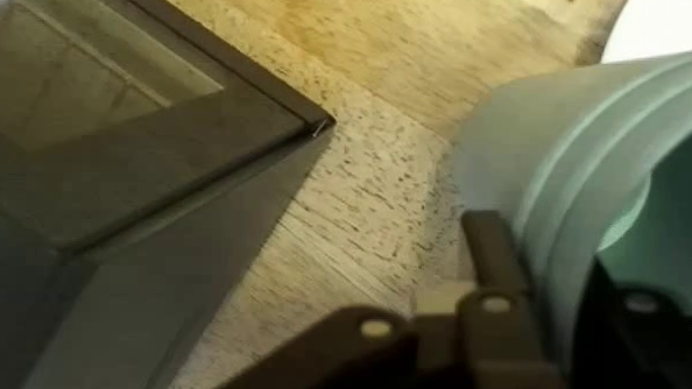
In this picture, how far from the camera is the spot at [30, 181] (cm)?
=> About 18.2cm.
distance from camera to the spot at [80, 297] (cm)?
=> 17.3cm, roughly.
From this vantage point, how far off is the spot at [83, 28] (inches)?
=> Roughly 11.5in.
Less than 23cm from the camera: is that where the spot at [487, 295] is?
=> Yep.
